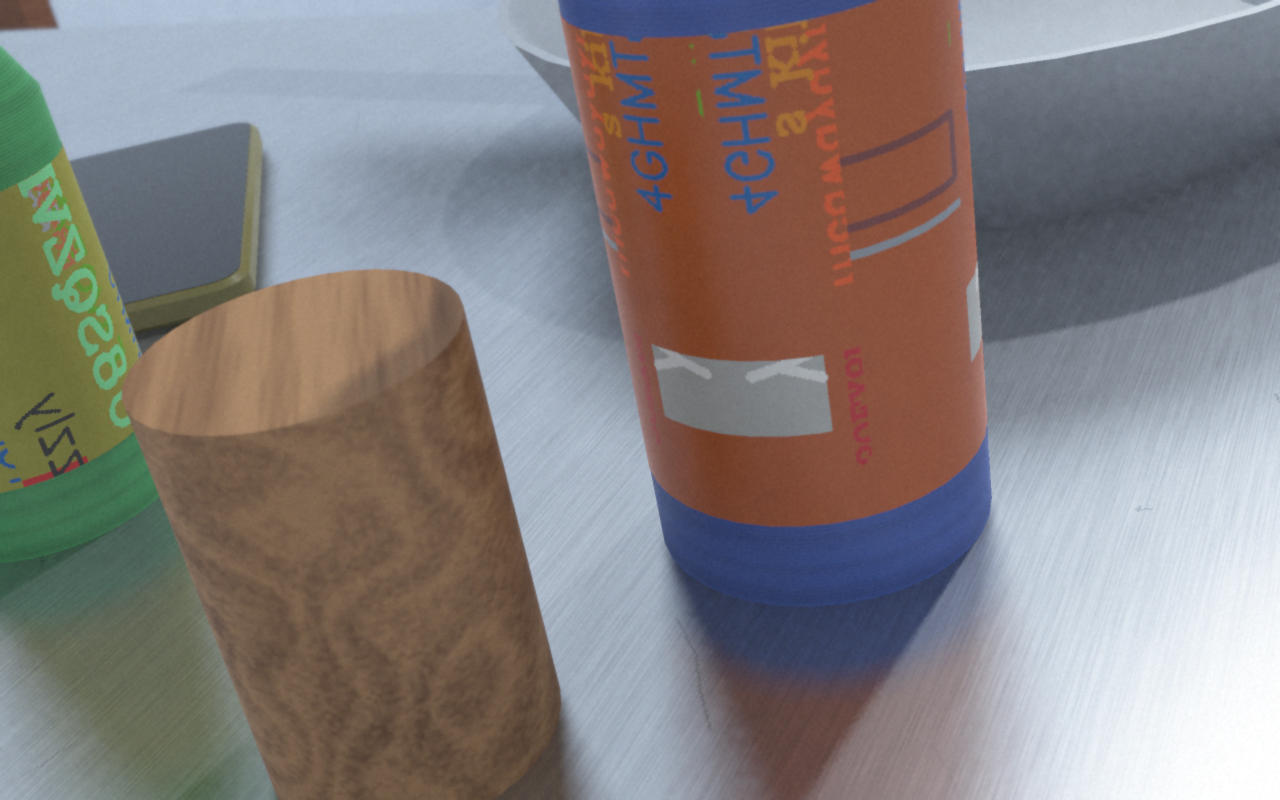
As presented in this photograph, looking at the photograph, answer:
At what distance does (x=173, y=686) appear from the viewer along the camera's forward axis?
23.6 cm

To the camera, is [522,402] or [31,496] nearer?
[31,496]

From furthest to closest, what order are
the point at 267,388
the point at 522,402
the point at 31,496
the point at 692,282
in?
the point at 522,402 > the point at 31,496 > the point at 692,282 > the point at 267,388

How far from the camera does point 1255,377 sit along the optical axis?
0.260 meters

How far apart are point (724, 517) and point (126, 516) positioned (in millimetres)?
127

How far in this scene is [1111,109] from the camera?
303 mm

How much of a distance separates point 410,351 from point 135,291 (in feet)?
0.692

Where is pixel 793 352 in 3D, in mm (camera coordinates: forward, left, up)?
(204, -21, 7)

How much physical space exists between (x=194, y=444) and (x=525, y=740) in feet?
0.210

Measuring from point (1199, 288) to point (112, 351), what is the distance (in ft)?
0.689

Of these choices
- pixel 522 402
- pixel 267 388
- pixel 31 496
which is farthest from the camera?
pixel 522 402

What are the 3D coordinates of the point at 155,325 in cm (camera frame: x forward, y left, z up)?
(36.2, 11.8, 1.8)

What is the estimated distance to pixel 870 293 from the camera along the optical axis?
0.201 meters

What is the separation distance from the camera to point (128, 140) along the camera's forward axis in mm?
515

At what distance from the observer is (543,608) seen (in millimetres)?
237

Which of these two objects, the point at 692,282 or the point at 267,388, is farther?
the point at 692,282

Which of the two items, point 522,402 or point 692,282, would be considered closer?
point 692,282

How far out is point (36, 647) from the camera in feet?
0.826

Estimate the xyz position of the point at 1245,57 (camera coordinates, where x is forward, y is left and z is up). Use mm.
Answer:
(303, -124, 70)

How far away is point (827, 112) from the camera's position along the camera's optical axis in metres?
0.188

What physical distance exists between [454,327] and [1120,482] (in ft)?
0.387

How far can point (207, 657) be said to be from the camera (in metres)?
0.241

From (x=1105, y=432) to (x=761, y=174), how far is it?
96 mm
